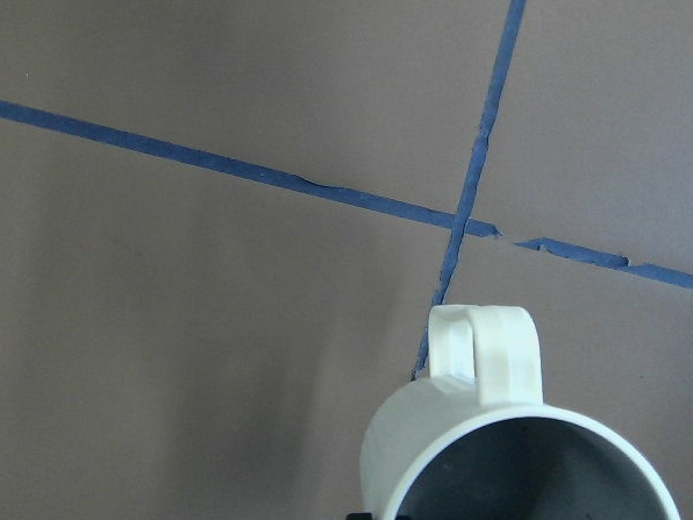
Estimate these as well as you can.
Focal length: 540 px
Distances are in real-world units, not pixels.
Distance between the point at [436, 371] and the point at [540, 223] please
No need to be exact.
approximately 0.20 m

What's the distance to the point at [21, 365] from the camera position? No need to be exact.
approximately 0.34 m

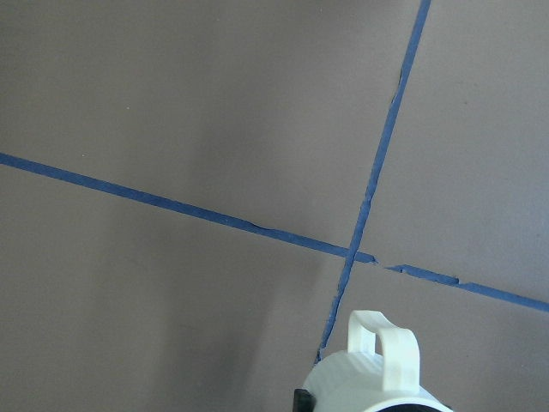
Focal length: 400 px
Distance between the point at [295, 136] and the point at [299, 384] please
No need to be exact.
approximately 0.26 m

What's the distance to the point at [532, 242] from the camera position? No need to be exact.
approximately 0.44 m

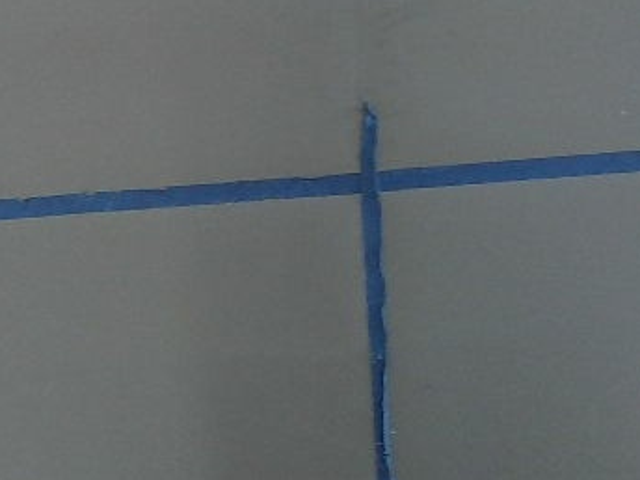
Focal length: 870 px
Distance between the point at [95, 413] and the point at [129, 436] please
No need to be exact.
approximately 0.02 m

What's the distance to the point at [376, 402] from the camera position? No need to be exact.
approximately 0.42 m

